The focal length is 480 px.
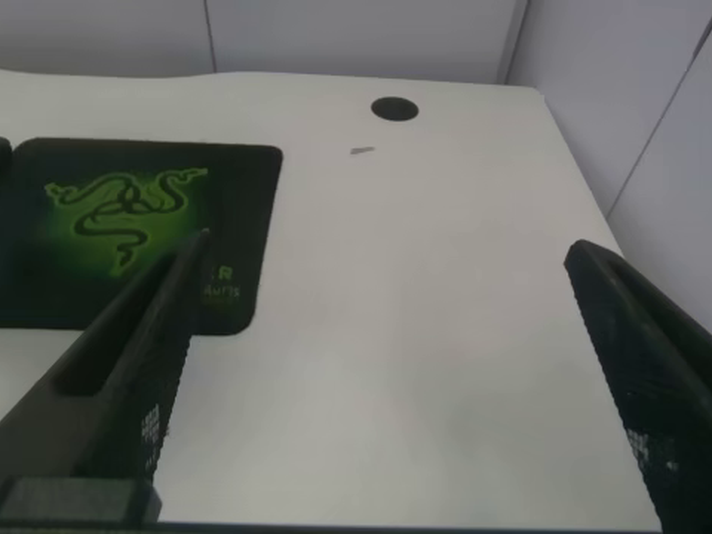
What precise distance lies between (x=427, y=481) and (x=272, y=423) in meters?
0.103

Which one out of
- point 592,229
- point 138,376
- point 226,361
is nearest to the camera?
point 138,376

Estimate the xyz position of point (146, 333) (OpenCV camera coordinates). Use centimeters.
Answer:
(-3.9, 1.2, 8.8)

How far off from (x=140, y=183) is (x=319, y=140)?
0.195 m

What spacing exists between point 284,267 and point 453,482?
0.210 meters

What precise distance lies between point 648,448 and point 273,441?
243mm

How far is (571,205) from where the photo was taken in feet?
1.580

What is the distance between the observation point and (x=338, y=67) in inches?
26.31

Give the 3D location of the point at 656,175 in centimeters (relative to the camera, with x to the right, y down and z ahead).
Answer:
(26.2, -8.0, 42.0)

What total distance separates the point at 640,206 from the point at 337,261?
282 millimetres

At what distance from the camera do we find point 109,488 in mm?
62

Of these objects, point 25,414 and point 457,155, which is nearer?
point 25,414

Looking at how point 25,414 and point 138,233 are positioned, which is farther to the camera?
point 138,233

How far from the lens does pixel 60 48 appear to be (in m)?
0.656

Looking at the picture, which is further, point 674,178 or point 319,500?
point 674,178

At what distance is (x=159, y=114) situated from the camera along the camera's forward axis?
56.1 centimetres

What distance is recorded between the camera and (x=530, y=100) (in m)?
0.637

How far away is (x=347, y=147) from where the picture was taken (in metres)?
0.535

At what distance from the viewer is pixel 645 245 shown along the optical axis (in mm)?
434

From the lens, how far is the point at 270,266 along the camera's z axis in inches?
15.85

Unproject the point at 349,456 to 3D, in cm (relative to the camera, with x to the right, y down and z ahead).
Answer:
(-0.4, 11.6, 29.4)

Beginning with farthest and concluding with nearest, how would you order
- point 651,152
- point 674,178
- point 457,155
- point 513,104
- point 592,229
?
1. point 513,104
2. point 457,155
3. point 592,229
4. point 651,152
5. point 674,178

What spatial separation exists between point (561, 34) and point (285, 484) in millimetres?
581
